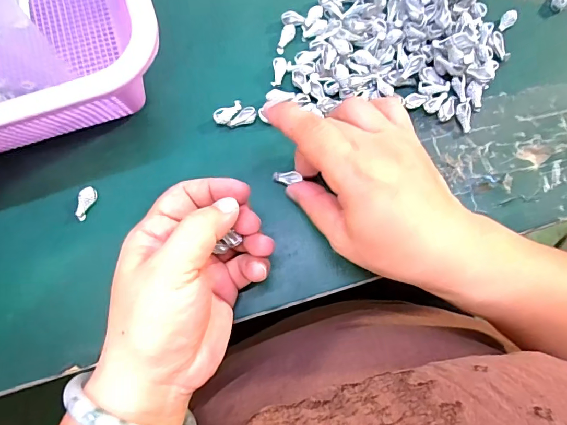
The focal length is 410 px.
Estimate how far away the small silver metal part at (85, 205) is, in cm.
27.4
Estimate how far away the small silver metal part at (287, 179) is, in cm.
27.5
